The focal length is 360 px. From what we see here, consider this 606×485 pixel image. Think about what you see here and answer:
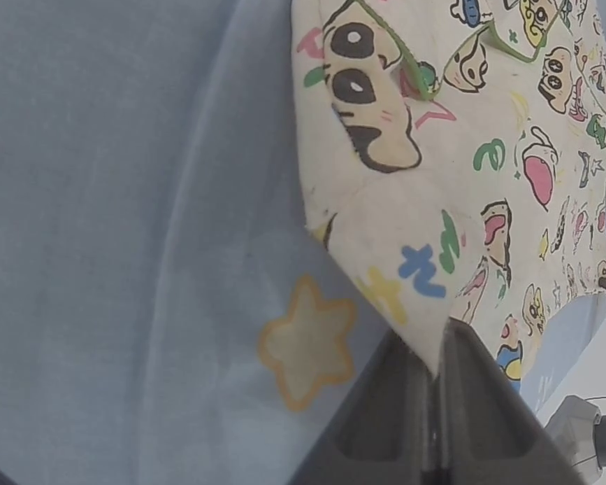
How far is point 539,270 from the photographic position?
0.21 metres

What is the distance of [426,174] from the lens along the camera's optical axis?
0.273ft

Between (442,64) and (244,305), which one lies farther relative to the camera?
(442,64)

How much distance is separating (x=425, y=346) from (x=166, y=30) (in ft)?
0.28

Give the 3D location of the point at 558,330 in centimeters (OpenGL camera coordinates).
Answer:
(24.1, -10.4, -30.9)

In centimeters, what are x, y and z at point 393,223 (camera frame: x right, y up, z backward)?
(1.9, 0.4, -7.7)

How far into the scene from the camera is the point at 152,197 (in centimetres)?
7.6

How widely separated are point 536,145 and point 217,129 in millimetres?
180

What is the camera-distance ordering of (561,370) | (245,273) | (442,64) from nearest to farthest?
(245,273)
(442,64)
(561,370)

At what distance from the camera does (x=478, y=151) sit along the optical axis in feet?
0.39

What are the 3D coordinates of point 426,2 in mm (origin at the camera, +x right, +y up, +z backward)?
(35, 74, -92)

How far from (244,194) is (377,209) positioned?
0.03 metres

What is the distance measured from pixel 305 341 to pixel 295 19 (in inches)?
3.28

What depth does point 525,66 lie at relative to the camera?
0.487 ft

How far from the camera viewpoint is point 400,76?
97mm

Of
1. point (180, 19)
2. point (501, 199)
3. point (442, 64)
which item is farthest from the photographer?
point (501, 199)

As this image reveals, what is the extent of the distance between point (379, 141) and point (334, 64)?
0.83 inches

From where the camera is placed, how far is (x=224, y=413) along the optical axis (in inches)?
3.75

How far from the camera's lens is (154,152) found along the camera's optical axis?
0.07m

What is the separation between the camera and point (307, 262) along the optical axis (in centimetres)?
10.0

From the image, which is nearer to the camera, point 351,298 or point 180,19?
point 180,19
